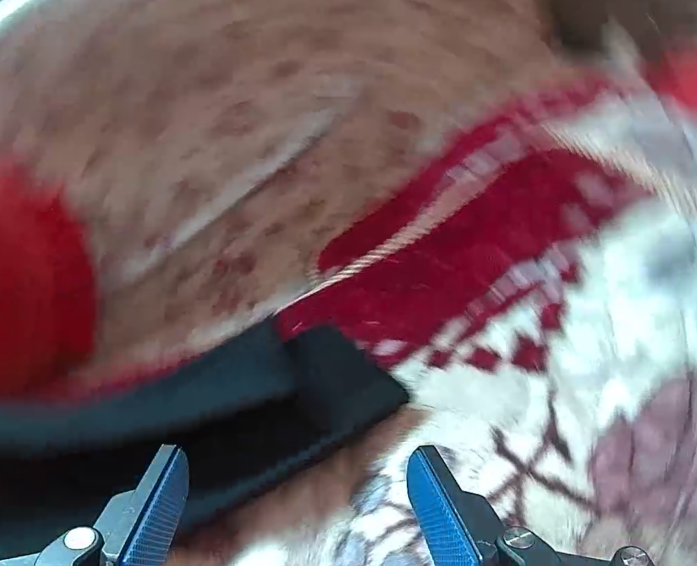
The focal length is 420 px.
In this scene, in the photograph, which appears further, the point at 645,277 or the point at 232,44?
the point at 232,44

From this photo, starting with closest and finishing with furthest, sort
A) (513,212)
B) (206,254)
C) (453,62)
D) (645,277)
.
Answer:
1. (645,277)
2. (513,212)
3. (206,254)
4. (453,62)

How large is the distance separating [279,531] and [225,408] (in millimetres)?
68

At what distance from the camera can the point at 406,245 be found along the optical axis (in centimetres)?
33.4

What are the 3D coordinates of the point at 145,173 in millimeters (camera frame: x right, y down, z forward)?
(-233, -136, 450)

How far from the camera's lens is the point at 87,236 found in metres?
0.420

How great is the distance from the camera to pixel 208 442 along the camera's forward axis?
200mm

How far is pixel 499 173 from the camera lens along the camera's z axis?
302 mm

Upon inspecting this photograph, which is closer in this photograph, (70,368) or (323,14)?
(70,368)

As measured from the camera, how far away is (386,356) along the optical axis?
0.250m

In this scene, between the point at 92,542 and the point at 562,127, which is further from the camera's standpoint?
the point at 562,127

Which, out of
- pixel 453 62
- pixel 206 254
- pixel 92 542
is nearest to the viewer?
pixel 92 542

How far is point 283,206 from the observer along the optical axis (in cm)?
46.2

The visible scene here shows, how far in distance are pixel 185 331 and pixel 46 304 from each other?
0.160 m

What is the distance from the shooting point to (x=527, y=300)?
0.796 ft

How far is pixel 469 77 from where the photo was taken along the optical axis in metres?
0.520

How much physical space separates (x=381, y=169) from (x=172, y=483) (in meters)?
0.437

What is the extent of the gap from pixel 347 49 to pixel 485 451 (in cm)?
49.4

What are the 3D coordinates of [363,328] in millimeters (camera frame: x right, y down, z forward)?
(10, 30, 279)

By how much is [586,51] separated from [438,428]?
688 millimetres

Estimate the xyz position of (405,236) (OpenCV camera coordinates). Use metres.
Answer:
(0.046, -0.038, 0.343)

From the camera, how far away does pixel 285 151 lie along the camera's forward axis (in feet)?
1.515

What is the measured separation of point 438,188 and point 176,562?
34.3cm
